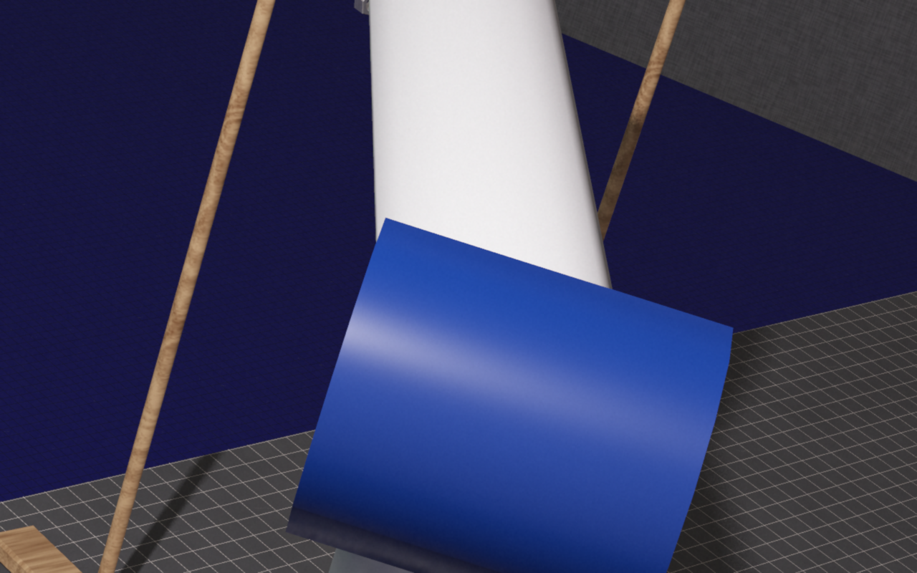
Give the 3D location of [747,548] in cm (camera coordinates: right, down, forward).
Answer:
(18.0, 16.3, 202.2)

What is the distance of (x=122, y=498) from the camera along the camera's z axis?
170.3 centimetres

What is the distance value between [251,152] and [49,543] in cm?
242.8

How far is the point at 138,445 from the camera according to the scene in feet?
5.54

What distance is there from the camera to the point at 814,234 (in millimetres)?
4470

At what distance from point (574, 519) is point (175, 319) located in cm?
85.0

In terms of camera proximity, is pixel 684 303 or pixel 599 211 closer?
pixel 599 211

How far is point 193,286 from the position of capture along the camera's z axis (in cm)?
164.8

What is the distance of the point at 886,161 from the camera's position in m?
4.75

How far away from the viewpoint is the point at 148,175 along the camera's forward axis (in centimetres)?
404.6

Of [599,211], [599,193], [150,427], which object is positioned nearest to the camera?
[150,427]

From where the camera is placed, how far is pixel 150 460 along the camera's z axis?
135.64 inches

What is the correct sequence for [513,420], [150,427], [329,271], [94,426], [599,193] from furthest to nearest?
1. [599,193]
2. [329,271]
3. [94,426]
4. [150,427]
5. [513,420]

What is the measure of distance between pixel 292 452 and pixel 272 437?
159.9 cm

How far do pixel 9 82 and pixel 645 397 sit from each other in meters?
3.41

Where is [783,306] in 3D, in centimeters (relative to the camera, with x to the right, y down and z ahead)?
(42.3, 2.7, 423.4)

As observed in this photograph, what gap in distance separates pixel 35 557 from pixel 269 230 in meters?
2.25

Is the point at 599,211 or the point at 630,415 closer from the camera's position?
the point at 630,415

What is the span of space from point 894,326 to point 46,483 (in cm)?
123.6

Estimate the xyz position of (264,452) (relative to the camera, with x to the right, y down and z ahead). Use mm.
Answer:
(-117, 100, 1958)

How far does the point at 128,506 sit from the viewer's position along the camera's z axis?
1.71 meters

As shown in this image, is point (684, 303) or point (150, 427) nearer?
point (150, 427)

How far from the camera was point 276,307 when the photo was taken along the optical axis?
3832 mm
